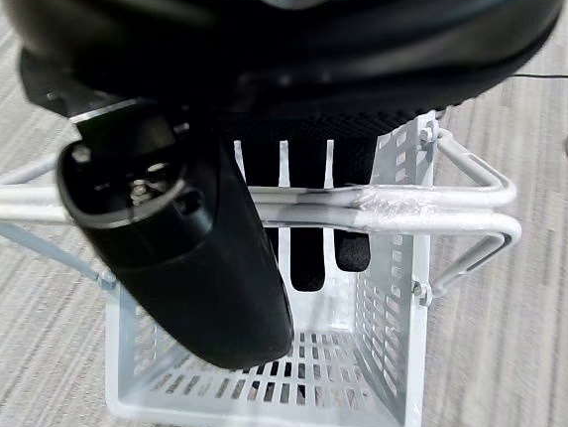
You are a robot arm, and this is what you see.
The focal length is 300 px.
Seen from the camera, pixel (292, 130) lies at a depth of 0.072 m.
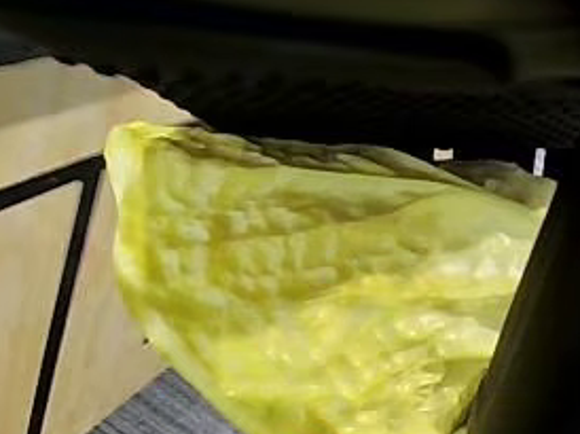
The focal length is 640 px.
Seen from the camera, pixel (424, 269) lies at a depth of 0.094 m.
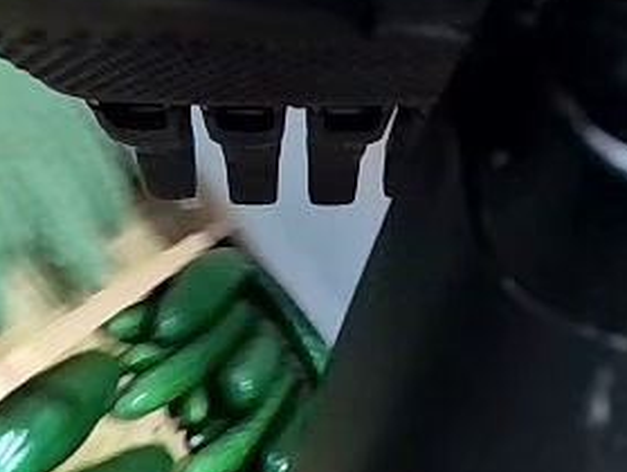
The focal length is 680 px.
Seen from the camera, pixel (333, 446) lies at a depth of 0.069 m.
